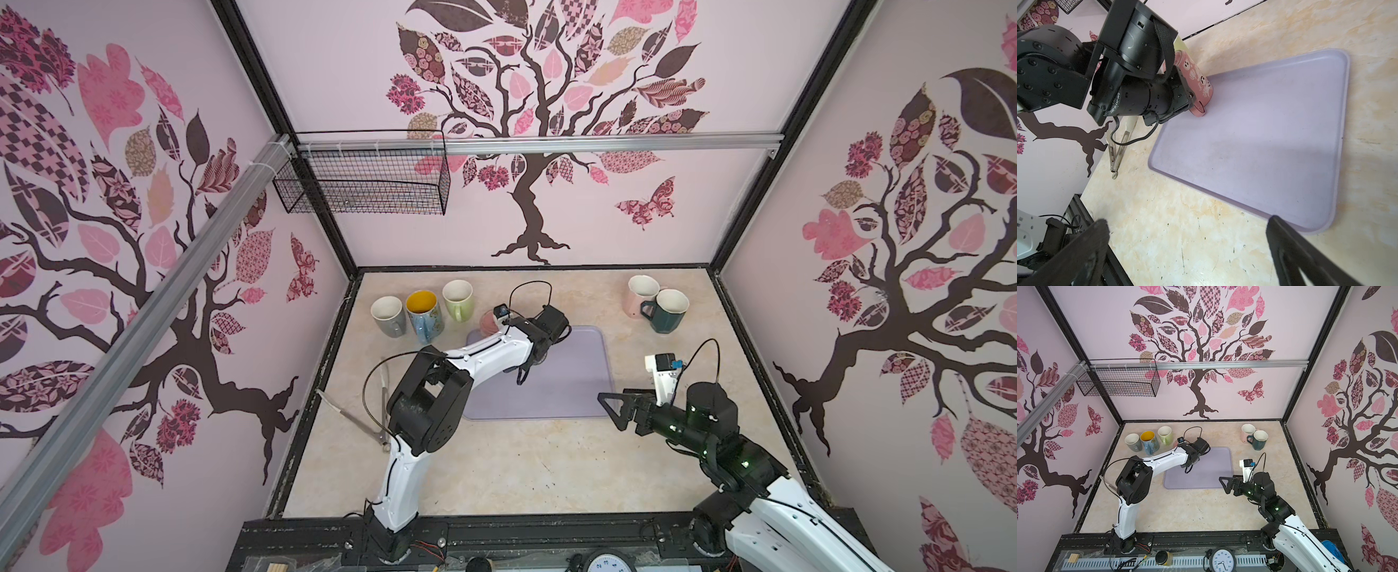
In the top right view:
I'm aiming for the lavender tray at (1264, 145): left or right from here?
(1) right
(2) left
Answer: (1)
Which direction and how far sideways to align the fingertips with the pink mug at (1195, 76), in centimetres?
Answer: right: 1.3 cm
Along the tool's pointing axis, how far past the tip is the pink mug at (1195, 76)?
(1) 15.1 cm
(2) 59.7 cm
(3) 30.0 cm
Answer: (3)
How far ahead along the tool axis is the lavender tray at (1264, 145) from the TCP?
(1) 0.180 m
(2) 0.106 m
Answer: (1)
